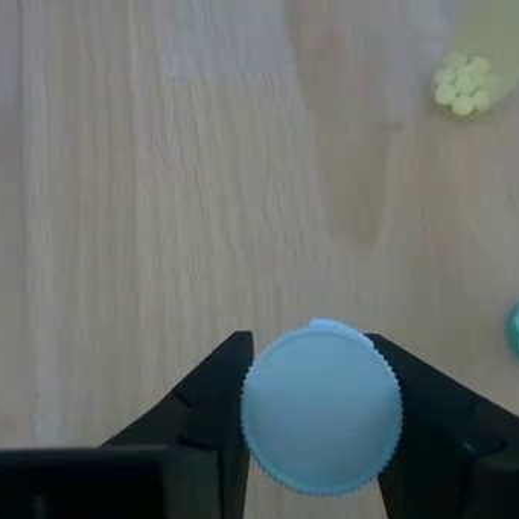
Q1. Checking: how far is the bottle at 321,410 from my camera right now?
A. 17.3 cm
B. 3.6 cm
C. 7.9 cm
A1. C

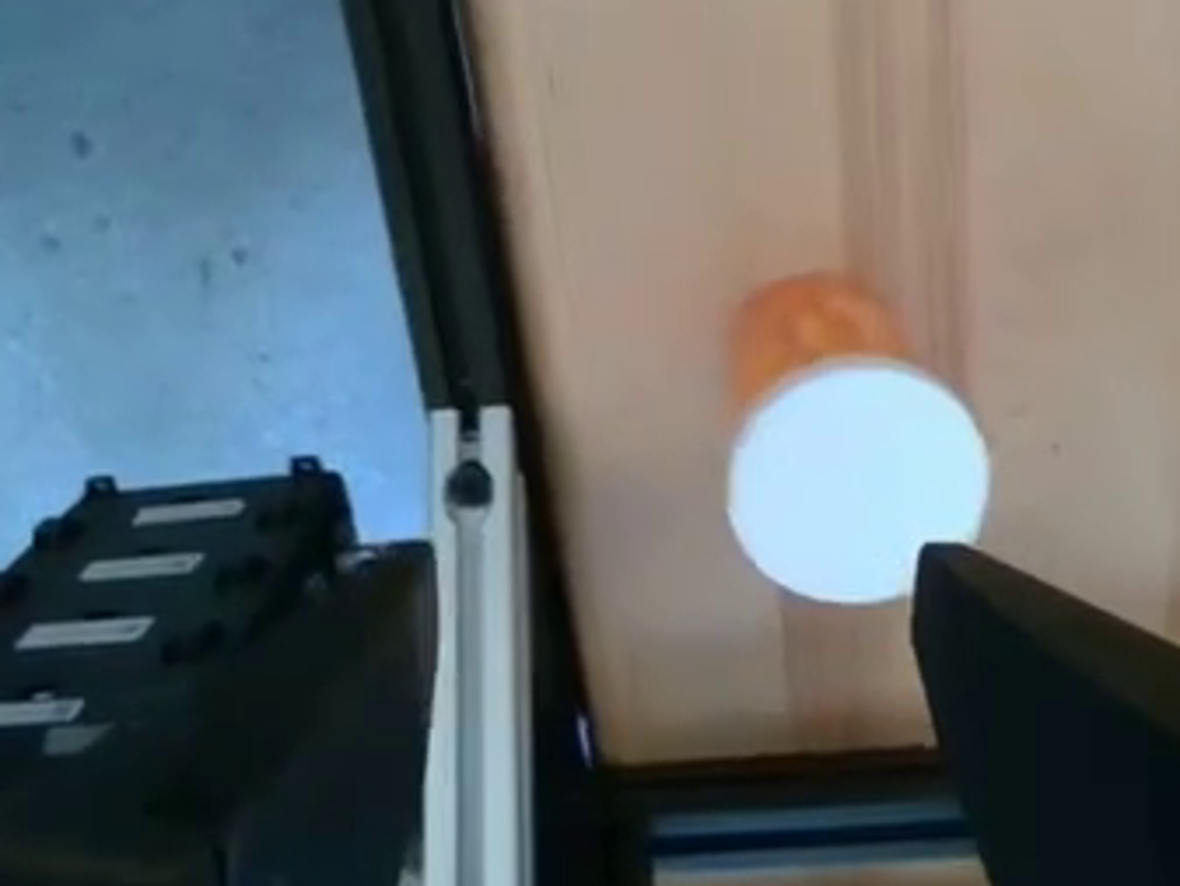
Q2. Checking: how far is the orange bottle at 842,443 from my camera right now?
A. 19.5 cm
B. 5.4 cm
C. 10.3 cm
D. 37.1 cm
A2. A

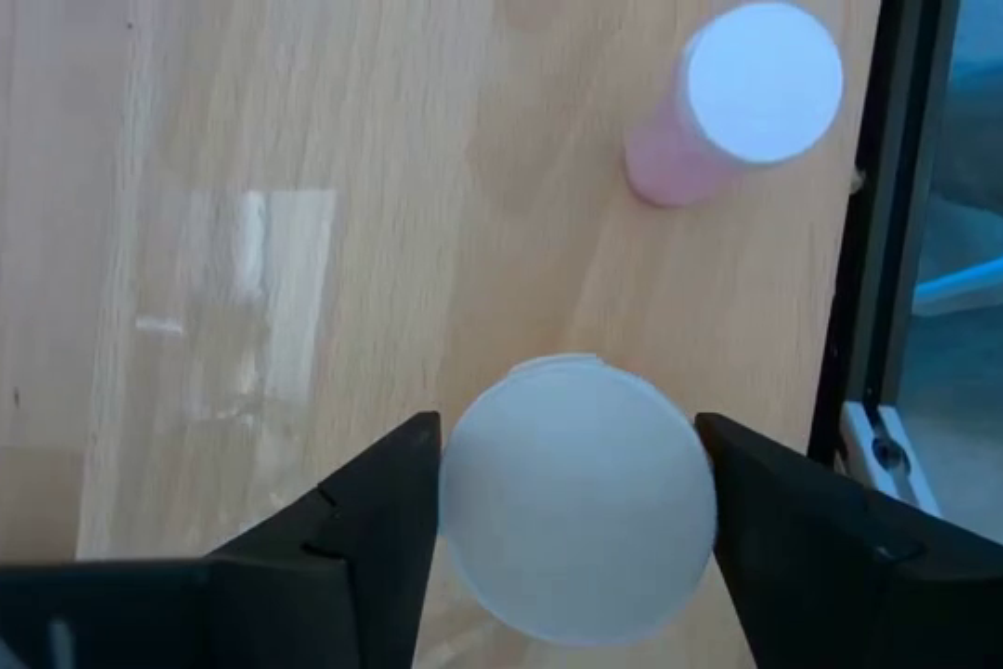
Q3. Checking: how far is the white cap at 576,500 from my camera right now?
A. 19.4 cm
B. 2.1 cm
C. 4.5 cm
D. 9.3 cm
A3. D

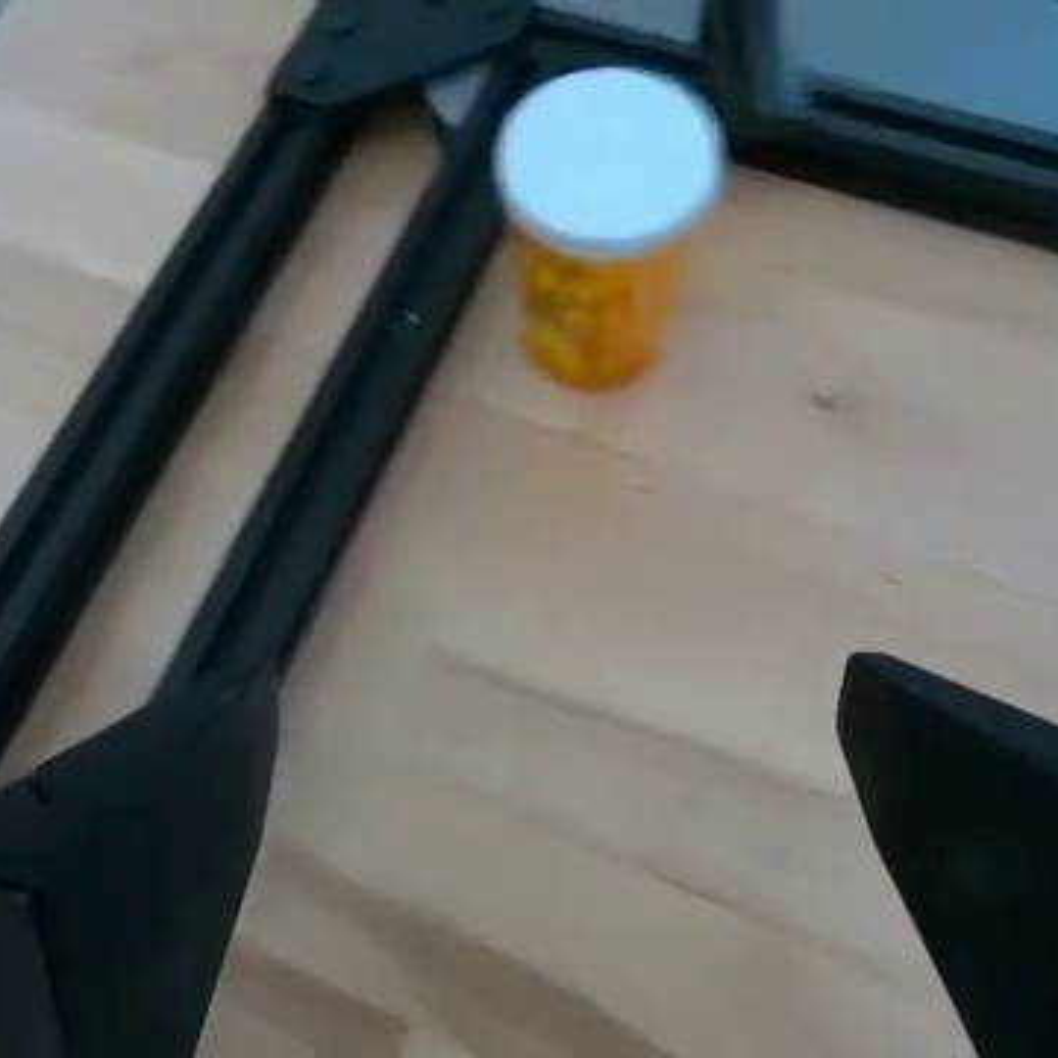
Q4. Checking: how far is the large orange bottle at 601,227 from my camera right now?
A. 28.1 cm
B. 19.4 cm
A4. B

